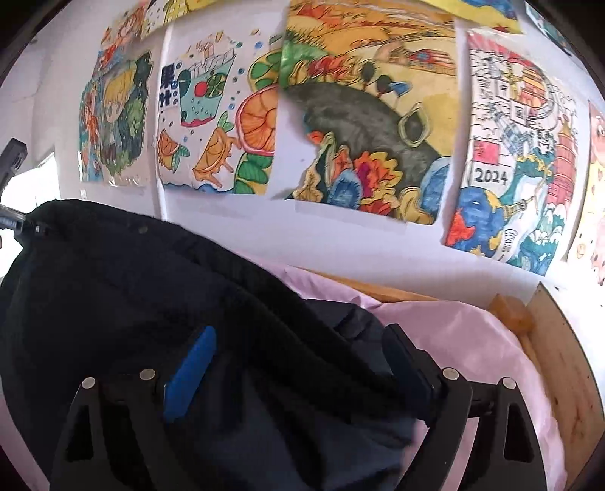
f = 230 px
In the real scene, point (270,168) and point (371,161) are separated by 15.4 cm, point to point.
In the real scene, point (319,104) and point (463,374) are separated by 38.0 cm, point to point.
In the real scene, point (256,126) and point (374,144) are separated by 18.3 cm, point to point.
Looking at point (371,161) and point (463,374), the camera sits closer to point (463,374).
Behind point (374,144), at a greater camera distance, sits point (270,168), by 6.2 cm.
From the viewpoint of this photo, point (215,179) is 36.6 cm away.
